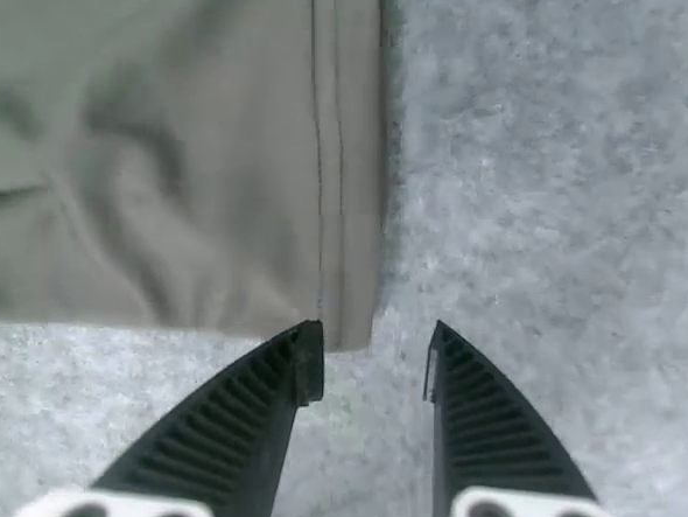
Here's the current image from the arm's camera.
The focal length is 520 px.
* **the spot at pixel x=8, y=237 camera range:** 18.1 cm
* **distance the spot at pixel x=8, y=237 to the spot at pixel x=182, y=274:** 5.9 cm
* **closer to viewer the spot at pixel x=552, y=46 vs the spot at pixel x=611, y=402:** The spot at pixel x=552, y=46
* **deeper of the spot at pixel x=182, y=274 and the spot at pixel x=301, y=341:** The spot at pixel x=182, y=274
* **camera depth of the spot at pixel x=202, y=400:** 10.0 cm
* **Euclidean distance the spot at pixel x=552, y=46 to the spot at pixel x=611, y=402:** 13.2 cm
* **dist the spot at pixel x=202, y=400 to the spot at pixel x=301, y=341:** 3.1 cm
